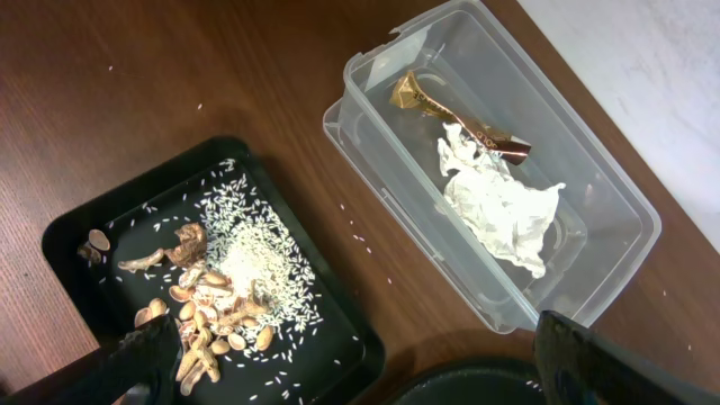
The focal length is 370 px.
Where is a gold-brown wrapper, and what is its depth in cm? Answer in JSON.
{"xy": [408, 97], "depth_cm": 42.5}
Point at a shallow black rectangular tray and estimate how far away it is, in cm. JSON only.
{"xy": [108, 298], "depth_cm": 32.6}
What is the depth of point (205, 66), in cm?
40.3
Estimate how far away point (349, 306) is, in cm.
36.0
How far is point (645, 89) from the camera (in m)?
0.475
